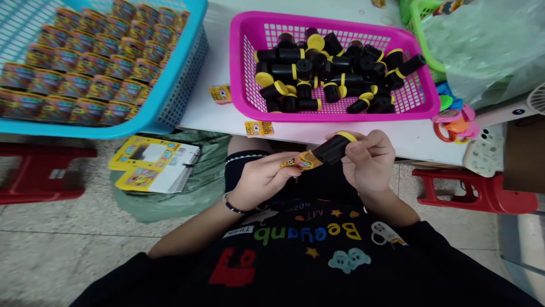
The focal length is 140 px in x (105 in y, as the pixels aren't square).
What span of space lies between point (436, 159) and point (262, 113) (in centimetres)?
39.7

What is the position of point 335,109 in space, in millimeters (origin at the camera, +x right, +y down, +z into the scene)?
(138, -133, 297)

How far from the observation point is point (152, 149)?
82.7 centimetres

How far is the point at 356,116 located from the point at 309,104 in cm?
11.2

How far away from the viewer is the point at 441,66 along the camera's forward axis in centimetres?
19.8

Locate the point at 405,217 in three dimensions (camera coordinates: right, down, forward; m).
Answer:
(0.228, 0.149, 0.193)

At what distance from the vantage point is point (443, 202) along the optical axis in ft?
2.187

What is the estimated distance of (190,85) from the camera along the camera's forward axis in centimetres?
32.4

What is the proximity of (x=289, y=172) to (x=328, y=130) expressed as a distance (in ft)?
0.578

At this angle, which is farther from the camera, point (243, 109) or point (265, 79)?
point (265, 79)

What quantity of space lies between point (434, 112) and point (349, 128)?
0.153 m

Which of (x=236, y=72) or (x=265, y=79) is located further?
(x=265, y=79)

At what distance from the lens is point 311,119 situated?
204mm

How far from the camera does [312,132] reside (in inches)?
11.43

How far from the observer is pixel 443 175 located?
26.88 inches

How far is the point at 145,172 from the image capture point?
793 mm

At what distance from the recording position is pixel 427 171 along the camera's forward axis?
784mm

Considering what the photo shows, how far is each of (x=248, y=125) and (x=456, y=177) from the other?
130.0 cm

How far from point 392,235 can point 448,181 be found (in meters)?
1.541

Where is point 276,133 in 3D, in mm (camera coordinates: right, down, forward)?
(10, -53, 301)
